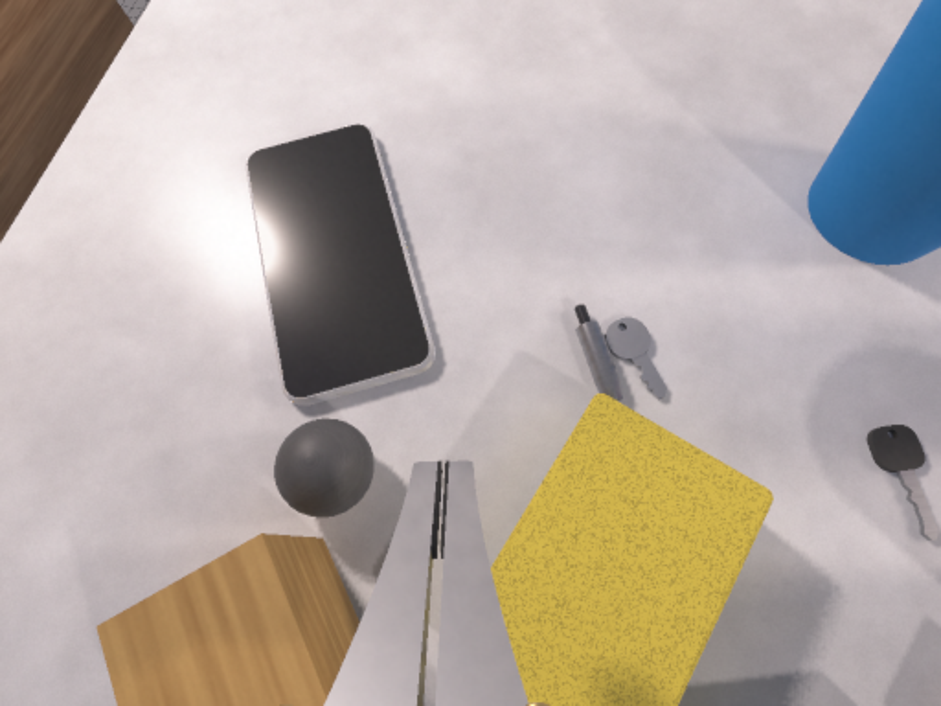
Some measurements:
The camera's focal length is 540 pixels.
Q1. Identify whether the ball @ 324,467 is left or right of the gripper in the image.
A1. left

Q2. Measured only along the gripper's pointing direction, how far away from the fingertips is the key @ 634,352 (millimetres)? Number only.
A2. 105

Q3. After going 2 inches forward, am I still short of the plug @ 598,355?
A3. yes

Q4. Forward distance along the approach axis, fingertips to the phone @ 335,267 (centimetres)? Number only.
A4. 14.3

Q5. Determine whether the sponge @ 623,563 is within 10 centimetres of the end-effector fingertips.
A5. yes

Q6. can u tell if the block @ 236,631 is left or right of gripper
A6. left

